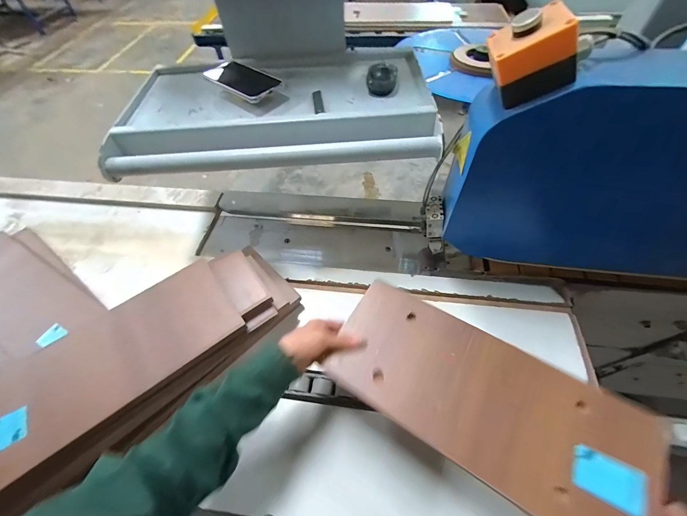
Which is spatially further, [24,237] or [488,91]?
[24,237]

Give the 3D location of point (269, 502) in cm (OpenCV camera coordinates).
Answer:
(-10.7, 35.3, 42.5)

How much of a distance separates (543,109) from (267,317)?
0.744 m

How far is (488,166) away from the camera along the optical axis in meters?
0.759

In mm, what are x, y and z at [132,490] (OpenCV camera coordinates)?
(-196, 215, 273)

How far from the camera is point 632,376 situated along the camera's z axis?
3.523 feet

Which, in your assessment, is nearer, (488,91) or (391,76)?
(488,91)

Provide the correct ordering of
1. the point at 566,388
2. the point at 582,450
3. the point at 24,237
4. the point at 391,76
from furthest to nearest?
the point at 24,237 → the point at 391,76 → the point at 566,388 → the point at 582,450

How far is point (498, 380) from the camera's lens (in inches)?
14.73

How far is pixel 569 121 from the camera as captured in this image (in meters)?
0.646

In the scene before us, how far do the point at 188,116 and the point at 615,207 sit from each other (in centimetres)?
87.9

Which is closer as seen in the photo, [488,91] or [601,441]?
[601,441]

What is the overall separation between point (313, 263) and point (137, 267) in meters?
0.418

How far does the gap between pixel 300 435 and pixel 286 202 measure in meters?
0.516

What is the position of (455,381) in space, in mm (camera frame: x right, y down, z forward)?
(147, 161, 384)

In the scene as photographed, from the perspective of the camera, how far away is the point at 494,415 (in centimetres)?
35.5

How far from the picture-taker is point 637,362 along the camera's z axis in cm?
87.4

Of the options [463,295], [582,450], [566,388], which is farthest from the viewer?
[463,295]

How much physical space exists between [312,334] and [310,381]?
177mm

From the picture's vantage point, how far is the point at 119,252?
72.8 cm

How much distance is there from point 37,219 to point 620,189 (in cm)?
143.8

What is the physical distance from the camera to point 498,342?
1.315 ft

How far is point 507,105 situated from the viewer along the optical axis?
1.202 ft
